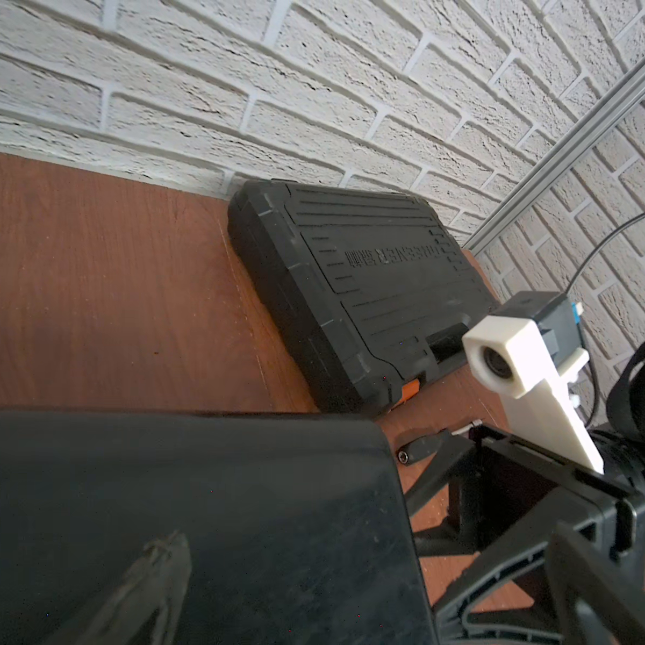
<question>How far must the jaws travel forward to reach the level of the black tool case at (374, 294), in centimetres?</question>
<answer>31.5</answer>
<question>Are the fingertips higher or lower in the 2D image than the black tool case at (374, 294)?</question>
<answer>lower</answer>
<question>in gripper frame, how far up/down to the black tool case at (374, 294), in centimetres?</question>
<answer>5.8 down</answer>
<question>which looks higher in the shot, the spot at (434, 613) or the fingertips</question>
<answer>the fingertips</answer>
